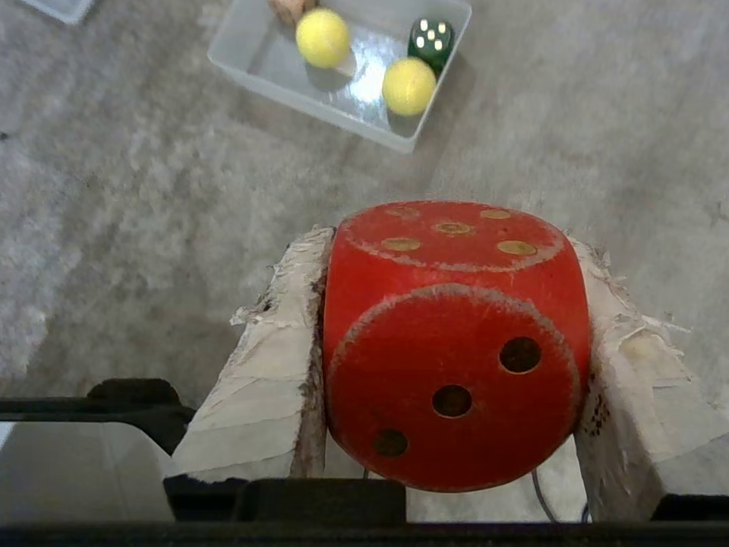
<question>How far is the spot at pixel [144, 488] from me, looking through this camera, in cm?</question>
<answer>It's 36.2 cm away.</answer>
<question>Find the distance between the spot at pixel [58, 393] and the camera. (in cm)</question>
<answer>Maybe 64.3 cm.</answer>
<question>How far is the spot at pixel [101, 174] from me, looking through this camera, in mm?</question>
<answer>The depth is 665 mm.</answer>
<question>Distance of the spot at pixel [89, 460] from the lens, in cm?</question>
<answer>Maybe 36.6 cm.</answer>
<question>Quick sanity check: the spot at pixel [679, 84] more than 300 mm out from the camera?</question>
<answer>Yes</answer>
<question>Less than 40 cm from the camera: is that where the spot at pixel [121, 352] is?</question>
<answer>No</answer>
